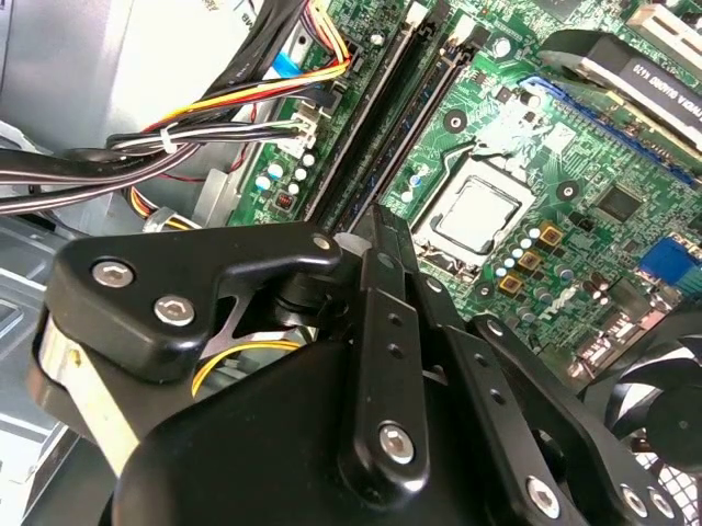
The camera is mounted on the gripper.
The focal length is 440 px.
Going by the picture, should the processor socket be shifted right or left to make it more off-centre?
right
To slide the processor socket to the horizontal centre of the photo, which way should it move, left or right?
left
